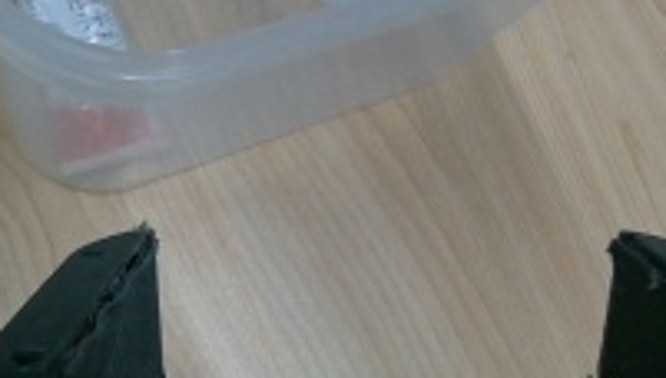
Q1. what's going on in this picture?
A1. a robot's dark gripper jaws are open over a light wooden surface, with part of a clear plastic container holding something reddish at the top left.

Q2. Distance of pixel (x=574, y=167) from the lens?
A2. approx. 0.296 m

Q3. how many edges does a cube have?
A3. a cube has twelve edges.

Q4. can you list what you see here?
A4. plastic container, items inside it, wooden surface, gripper jaws

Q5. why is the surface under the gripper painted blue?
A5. it isn't blue, it's light wood-coloured

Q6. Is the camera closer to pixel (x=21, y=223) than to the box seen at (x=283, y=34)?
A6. no

